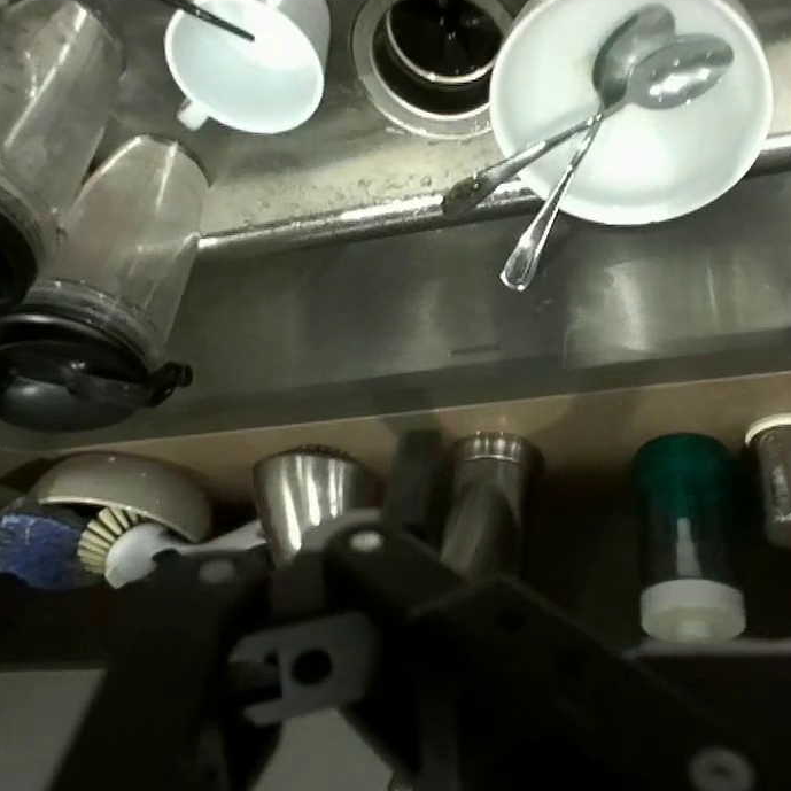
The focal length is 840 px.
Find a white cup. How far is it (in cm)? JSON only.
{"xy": [272, 91], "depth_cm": 47.7}
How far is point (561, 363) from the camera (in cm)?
52.8
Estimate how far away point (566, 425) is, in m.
0.53
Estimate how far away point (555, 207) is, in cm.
52.8
